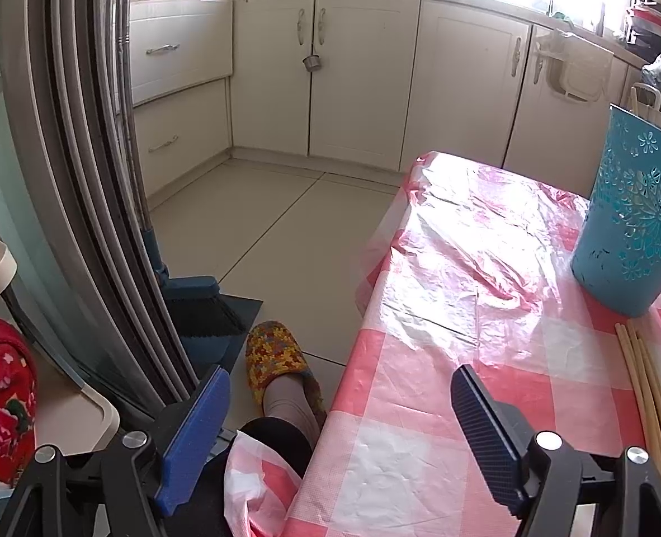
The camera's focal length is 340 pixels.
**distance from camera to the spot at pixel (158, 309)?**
About 14 inches from the camera.

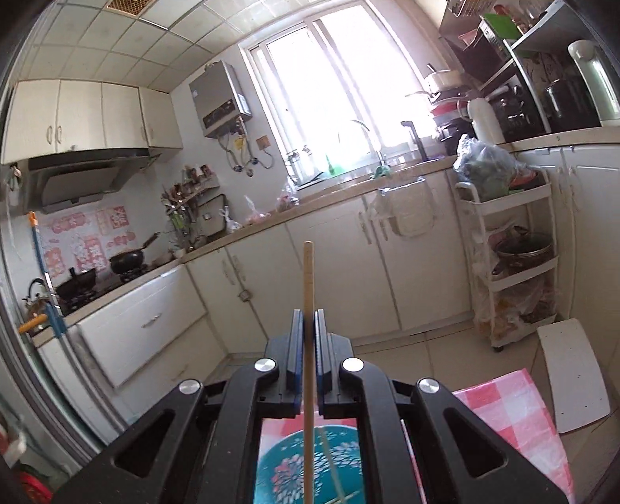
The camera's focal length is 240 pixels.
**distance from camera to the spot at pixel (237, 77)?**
About 56 inches from the camera.

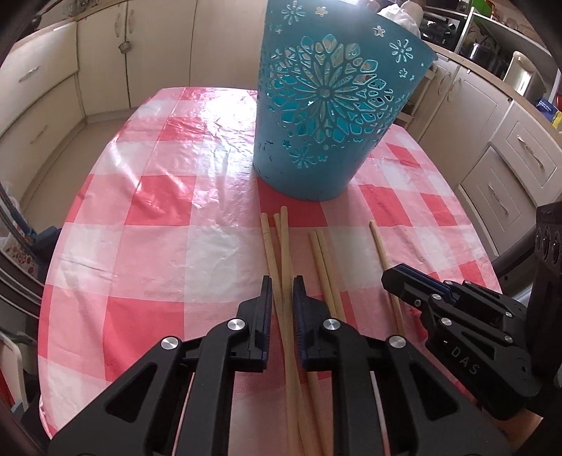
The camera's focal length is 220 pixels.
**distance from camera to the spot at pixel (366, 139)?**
About 5 inches from the camera.

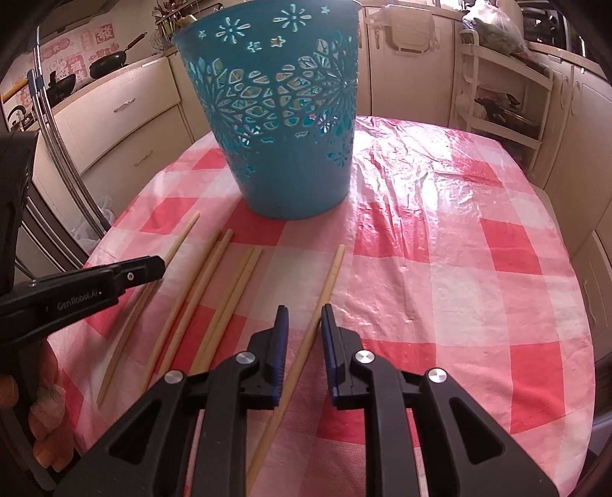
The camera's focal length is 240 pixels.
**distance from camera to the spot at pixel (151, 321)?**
About 5 inches from the camera.

